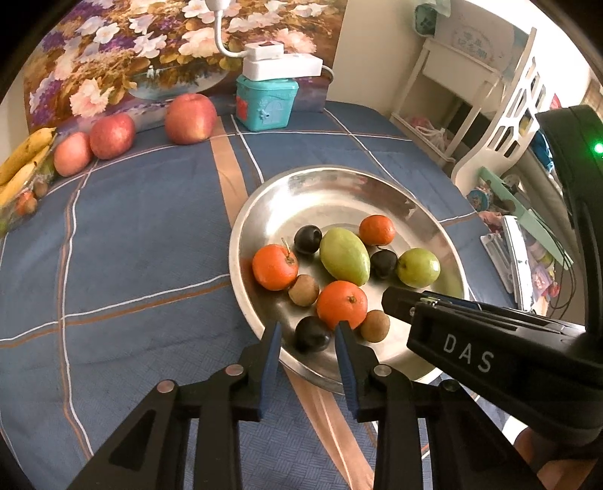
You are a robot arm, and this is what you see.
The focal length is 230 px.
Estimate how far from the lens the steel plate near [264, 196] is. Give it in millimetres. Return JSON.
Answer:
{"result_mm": 202}
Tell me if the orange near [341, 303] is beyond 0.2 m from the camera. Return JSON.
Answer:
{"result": false}
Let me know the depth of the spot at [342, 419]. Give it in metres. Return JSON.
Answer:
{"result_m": 0.147}
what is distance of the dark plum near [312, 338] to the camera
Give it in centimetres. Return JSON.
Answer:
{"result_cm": 15.5}
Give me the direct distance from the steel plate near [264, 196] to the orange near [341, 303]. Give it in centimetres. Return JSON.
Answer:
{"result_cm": 11.7}
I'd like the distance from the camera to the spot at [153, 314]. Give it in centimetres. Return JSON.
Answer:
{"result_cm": 15.4}
